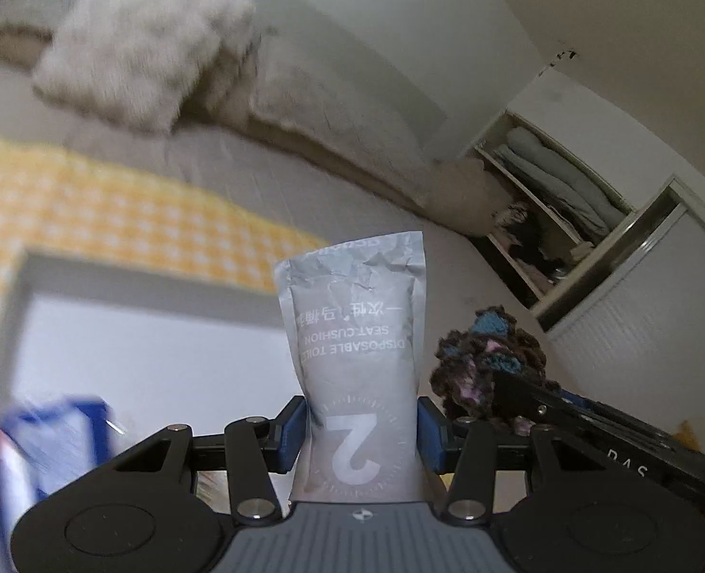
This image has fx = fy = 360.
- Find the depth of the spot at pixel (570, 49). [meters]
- 1.088 meters
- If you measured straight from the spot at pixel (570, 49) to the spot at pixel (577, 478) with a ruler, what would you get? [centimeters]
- 176.0 centimeters
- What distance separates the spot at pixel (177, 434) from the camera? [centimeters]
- 8.3 centimeters
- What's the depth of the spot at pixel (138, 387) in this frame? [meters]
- 0.244 meters
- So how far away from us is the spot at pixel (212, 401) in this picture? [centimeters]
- 28.3 centimeters
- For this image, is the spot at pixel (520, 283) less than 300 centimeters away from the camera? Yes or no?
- yes
